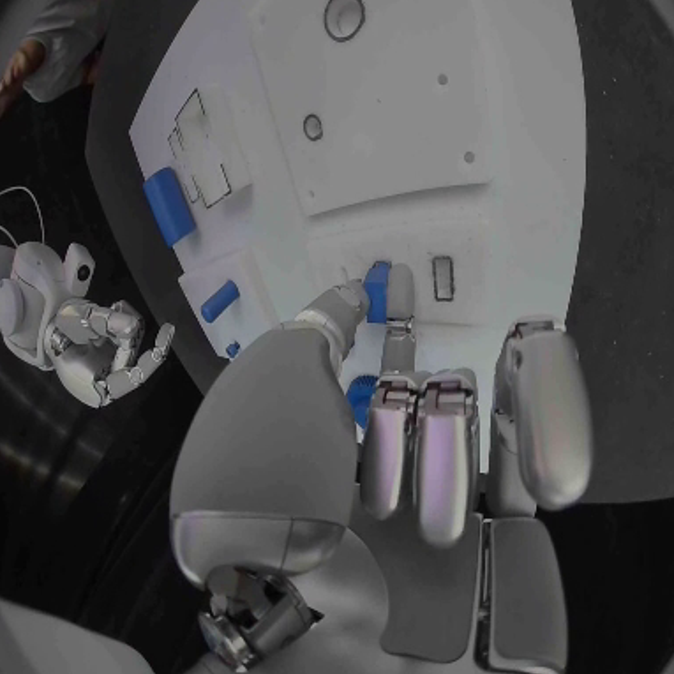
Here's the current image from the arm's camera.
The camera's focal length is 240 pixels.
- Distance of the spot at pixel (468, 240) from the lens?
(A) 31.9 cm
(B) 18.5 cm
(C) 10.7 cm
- (C) 10.7 cm
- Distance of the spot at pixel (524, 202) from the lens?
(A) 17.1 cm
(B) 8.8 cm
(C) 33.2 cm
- (B) 8.8 cm
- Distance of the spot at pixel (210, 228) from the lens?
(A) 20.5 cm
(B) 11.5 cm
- (A) 20.5 cm
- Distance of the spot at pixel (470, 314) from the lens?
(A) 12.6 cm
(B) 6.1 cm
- (A) 12.6 cm
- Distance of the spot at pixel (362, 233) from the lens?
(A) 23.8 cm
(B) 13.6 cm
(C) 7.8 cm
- (B) 13.6 cm
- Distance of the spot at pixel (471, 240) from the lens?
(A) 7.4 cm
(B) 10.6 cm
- (B) 10.6 cm
